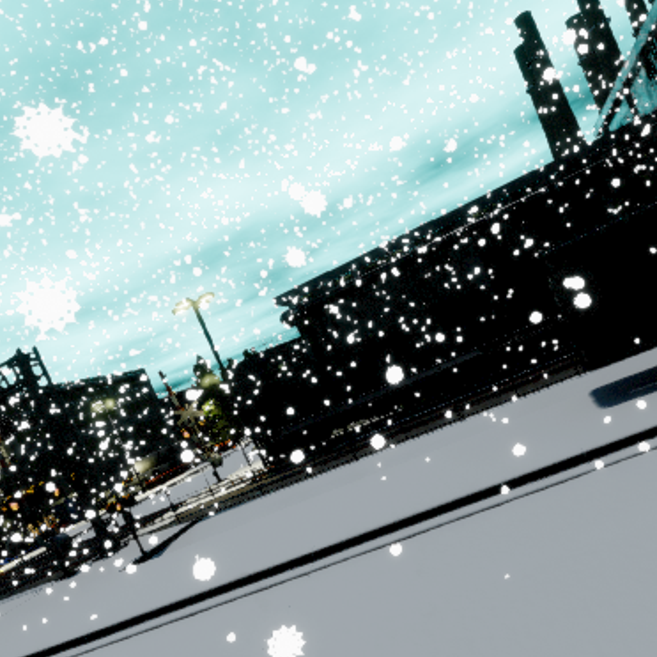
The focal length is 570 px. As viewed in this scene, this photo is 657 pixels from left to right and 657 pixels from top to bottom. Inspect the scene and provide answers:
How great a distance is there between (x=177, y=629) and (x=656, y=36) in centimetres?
4311

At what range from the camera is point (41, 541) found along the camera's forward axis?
71.9 ft

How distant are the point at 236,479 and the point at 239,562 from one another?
60.8 feet

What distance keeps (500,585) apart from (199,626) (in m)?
6.18

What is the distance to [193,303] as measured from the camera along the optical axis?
1249 inches

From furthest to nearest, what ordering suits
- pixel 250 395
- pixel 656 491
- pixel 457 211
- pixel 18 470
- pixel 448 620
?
pixel 457 211 → pixel 250 395 → pixel 18 470 → pixel 656 491 → pixel 448 620

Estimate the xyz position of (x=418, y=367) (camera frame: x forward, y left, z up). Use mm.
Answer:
(24935, -4112, -1877)

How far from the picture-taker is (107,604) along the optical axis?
45.8 ft

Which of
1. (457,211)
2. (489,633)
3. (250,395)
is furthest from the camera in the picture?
(457,211)

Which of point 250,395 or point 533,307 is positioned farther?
point 250,395

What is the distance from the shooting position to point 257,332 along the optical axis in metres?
14.6

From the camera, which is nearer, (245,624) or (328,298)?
(245,624)

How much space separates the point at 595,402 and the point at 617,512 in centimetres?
609

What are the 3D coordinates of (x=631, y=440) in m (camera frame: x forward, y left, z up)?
(9.27, -5.29, -1.97)

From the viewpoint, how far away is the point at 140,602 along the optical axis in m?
12.6

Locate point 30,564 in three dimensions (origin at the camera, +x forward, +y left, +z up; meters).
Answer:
(34.84, 18.08, -14.66)

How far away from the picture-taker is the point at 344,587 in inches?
348

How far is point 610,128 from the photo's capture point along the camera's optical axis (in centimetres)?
5548

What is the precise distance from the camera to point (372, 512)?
11.6m

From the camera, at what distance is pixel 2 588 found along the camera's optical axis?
2913 cm

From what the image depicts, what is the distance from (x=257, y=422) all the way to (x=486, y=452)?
16640mm

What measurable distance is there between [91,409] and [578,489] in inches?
2731

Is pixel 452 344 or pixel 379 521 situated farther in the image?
pixel 452 344
